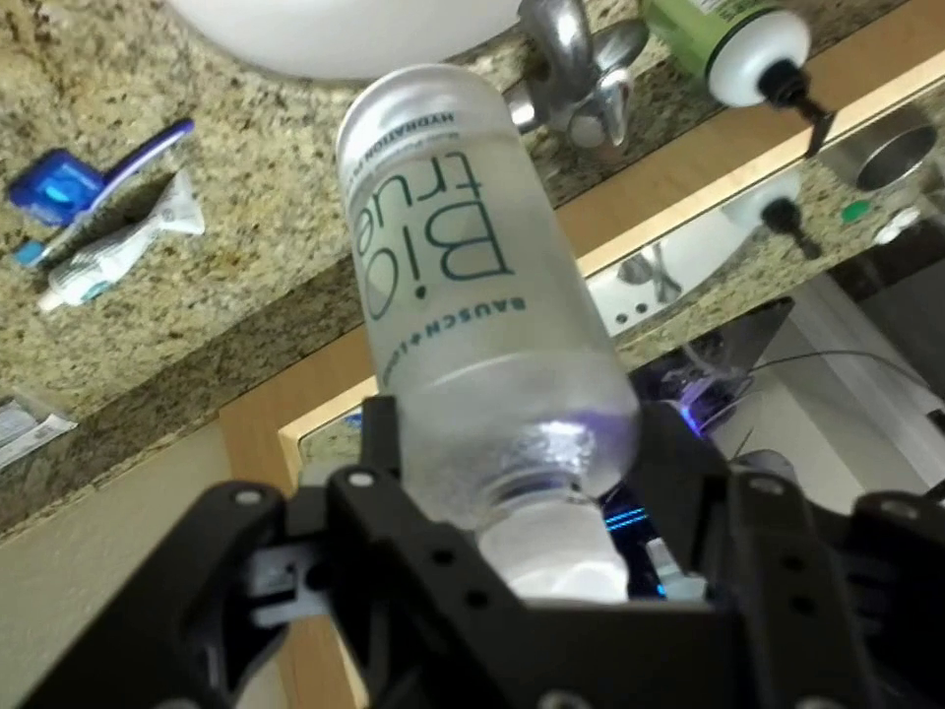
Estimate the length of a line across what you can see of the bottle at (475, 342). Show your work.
Real span ≈ 5.3 cm
Edges: (375, 367), (597, 313)
Apparent span = √((597 - 375)² + (367 - 313)²) = 228 px
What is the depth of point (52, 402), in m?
0.74
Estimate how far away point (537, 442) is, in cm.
14.9
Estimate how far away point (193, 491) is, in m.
0.69
